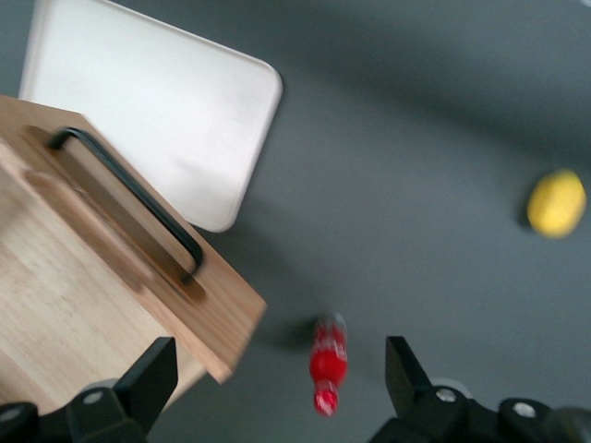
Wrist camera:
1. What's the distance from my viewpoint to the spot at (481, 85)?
49.6 centimeters
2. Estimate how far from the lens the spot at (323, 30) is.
49.8 centimeters
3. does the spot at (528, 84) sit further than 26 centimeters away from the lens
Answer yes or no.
yes
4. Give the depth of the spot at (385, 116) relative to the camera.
51.5 centimeters
